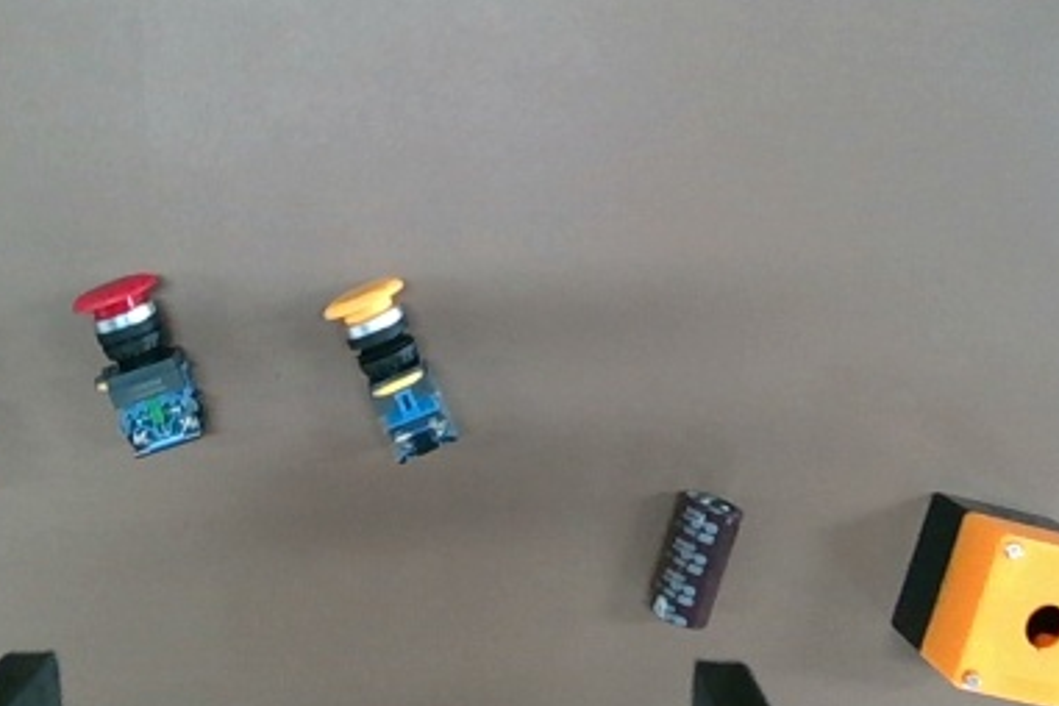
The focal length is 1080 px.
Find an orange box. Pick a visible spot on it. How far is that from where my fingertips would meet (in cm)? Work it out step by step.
Where the fingertips would meet: at (386, 687), depth ~ 16.4 cm
Orange box: at (1021, 604), depth ~ 49.6 cm
Ahead = object depth - fingertip depth = 49.6 - 16.4 = 33.2 cm
Right of the fingertips ~ 27.3 cm
Down from the fingertips ~ 8.4 cm
Distance = sqrt(ahead**2 + right**2 + down**2) = sqrt(33.2**2 + 27.3**2 + 8.4**2) = 43.8 cm
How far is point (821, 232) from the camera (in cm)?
52.6
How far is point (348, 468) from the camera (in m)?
0.526
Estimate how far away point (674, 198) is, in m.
0.518
